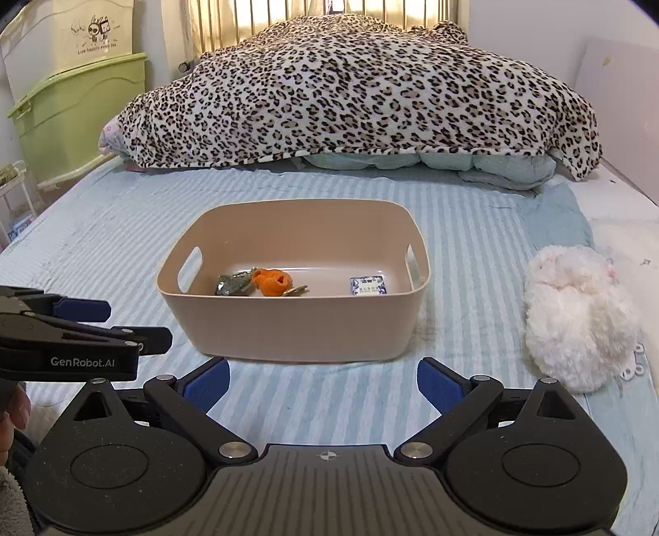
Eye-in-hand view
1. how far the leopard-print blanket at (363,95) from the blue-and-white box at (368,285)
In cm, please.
The distance is about 46.9 centimeters.
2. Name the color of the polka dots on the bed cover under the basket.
No polka dots; it has blue and white stripes.
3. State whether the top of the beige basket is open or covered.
The top of the beige basket is open.
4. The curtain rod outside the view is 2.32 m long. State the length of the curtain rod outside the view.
The curtain rod is 2.32 m long.
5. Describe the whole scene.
An open beige basket holding a few small items sits on a bed with a blue-and-white striped cover. An animal-print blanket lies behind it and a fluffy white object is on the right. Dark gripper parts with blue pads fill the foreground.
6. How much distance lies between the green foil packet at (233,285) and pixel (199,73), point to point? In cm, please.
76.6 centimeters
